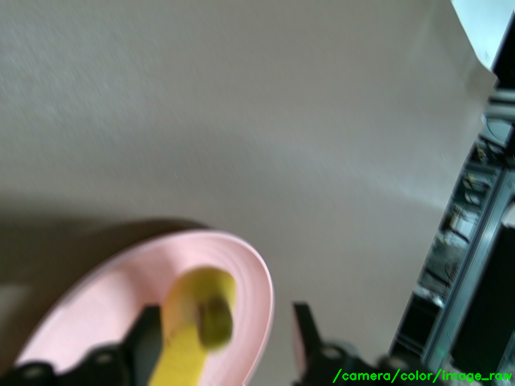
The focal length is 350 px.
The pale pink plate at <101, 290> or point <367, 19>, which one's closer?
pale pink plate at <101, 290>
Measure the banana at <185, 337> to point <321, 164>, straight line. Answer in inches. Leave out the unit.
8
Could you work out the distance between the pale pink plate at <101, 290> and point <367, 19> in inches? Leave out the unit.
12
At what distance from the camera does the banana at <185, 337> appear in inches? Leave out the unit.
7
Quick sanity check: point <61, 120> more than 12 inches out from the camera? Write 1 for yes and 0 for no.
0
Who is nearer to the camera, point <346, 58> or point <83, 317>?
point <83, 317>
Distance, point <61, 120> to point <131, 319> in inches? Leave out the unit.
5
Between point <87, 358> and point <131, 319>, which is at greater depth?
point <131, 319>
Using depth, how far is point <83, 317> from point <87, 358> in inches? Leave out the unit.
4
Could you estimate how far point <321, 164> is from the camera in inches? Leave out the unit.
13
